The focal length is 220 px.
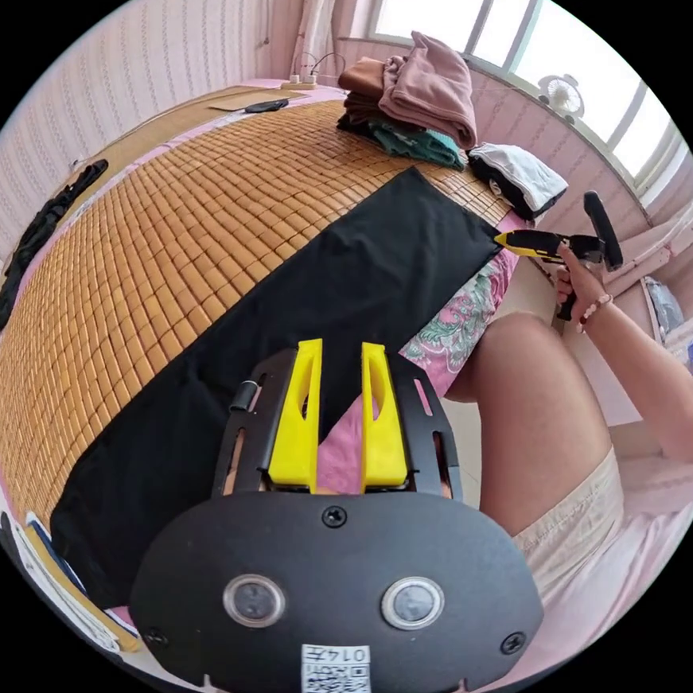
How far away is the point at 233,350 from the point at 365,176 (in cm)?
42.3

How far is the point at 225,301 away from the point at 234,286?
26mm

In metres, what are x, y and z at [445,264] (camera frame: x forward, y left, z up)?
(0.325, -0.159, 0.130)

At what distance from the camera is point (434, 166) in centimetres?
44.6

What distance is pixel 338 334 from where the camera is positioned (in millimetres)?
264

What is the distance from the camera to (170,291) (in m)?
0.263

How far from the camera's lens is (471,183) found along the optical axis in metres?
0.447

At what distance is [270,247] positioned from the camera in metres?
0.301

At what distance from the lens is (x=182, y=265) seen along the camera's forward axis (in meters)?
0.279

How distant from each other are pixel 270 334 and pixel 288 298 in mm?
52

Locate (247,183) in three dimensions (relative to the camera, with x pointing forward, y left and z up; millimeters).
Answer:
(350, 197, 325)

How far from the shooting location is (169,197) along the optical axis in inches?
12.69

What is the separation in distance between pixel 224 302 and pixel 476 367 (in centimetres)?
37.5

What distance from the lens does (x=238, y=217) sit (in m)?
0.318

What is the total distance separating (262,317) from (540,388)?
35.4 cm

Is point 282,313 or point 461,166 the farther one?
point 461,166

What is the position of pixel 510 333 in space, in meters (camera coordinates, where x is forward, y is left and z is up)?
(0.284, -0.246, 0.018)

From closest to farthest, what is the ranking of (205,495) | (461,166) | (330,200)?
(205,495) → (330,200) → (461,166)

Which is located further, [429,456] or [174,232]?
[174,232]

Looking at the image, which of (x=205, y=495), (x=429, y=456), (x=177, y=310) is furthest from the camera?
(x=177, y=310)

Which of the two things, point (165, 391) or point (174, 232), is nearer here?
point (165, 391)

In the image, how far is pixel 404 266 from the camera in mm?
309

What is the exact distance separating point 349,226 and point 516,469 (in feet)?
1.347
